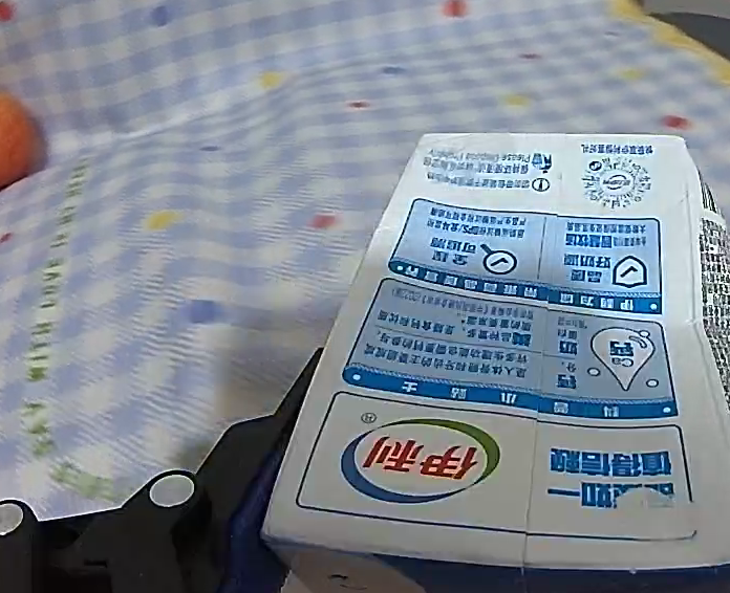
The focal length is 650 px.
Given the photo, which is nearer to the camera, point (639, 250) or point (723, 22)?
point (639, 250)

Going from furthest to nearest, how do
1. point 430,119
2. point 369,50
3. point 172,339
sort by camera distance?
point 369,50, point 430,119, point 172,339

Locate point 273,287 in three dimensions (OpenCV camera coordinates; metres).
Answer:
(-0.038, -0.003, 0.265)

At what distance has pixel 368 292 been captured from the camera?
4.61 inches

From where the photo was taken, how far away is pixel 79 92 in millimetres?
410

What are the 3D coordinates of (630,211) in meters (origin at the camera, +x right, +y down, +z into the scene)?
(0.053, -0.017, 0.120)

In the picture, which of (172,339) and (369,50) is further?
(369,50)

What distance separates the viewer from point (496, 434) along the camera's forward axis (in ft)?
0.294

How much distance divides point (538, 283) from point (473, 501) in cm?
4.7

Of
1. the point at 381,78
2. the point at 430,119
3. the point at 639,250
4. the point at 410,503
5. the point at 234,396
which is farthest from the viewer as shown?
the point at 381,78

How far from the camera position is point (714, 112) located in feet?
1.090

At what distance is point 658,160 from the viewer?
0.127 meters

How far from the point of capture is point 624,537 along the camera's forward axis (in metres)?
0.073

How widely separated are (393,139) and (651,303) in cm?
25.4

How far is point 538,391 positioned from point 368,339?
30mm

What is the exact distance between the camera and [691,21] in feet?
1.423

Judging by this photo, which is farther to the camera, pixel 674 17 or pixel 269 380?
pixel 674 17

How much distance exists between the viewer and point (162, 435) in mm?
213

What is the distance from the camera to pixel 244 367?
0.222 meters

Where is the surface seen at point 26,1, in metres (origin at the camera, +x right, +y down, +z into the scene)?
(-0.239, -0.174, 0.355)

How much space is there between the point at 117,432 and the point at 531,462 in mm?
180

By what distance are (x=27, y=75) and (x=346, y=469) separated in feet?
1.385

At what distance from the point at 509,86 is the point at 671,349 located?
0.327 m
